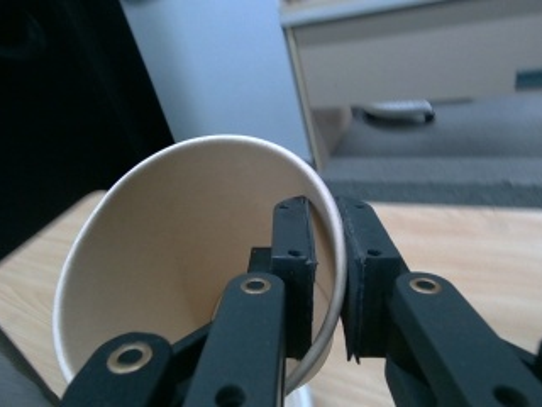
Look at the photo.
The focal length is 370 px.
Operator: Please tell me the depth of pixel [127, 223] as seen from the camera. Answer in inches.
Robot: 5.6 inches
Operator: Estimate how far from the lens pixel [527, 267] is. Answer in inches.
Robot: 13.7 inches
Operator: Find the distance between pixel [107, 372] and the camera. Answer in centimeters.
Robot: 5.3 centimeters
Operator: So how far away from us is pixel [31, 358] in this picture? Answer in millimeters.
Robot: 428 millimeters
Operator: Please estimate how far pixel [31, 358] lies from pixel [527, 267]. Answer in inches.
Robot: 21.3 inches
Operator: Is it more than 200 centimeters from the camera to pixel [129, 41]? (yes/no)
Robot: no
